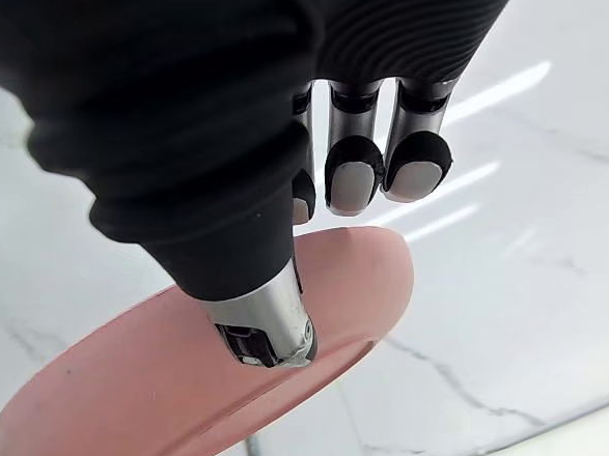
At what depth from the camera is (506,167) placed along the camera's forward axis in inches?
20.85

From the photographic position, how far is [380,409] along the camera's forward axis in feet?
1.552

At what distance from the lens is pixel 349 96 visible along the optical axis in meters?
0.112

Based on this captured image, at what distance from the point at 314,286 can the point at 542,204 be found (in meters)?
0.571

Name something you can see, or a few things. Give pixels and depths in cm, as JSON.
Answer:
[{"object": "plate", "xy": [183, 379], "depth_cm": 12.0}]

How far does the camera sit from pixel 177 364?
0.119 meters

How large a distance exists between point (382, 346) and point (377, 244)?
16.59 inches

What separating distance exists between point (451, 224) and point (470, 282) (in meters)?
0.102

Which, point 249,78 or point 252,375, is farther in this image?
point 252,375

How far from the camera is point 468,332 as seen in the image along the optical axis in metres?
0.491

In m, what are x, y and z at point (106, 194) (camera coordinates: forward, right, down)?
(0.050, -0.032, -0.005)

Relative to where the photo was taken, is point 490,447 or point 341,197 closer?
point 341,197

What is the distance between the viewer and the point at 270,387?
12.4 cm

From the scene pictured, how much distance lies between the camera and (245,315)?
7.6 cm

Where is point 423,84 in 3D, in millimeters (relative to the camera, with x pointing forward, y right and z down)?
(96, 35, -42)

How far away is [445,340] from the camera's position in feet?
1.618

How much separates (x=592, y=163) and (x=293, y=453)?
67.6 cm

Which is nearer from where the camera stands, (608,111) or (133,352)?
(133,352)
